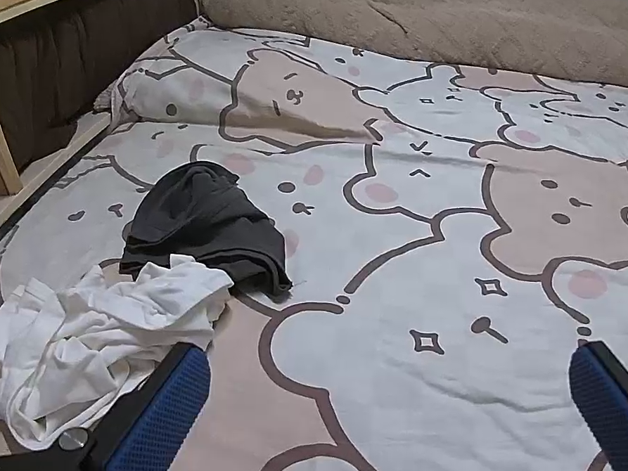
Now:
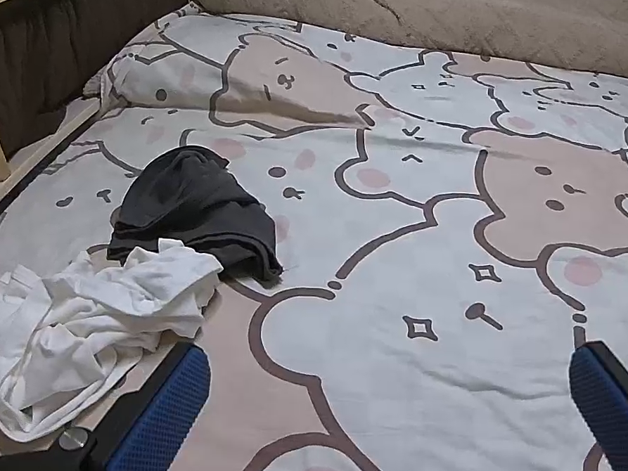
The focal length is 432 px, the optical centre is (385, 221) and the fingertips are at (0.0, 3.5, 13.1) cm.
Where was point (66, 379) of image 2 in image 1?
[79, 390]
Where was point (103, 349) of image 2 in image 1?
[115, 361]
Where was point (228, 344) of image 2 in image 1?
[238, 356]
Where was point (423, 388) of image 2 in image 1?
[426, 398]
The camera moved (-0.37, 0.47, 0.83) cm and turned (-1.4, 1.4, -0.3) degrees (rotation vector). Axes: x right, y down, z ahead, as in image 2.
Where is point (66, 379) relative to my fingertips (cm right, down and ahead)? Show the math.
Match in image 1: (79, 390)
Lens distortion: too large to triangulate
Depth by eye ≈ 23.6 cm
Right of the camera ≈ -23.4 cm
Down from the camera ≈ 11.6 cm
Offset = (right, down, depth) - fingertips = (-23.4, 11.6, 23.6) - (0.0, 3.5, 13.1) = (-23.4, 8.1, 10.5) cm
Between the fingers? no
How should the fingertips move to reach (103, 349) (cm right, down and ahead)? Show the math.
Match in image 1: (115, 361)
Lens distortion: too large to triangulate
Depth by eye ≈ 26.4 cm
Right of the camera ≈ -21.4 cm
Down from the camera ≈ 9.7 cm
Offset = (right, down, depth) - fingertips = (-21.4, 9.7, 26.4) - (0.0, 3.5, 13.1) = (-21.4, 6.2, 13.3) cm
Between the fingers? no
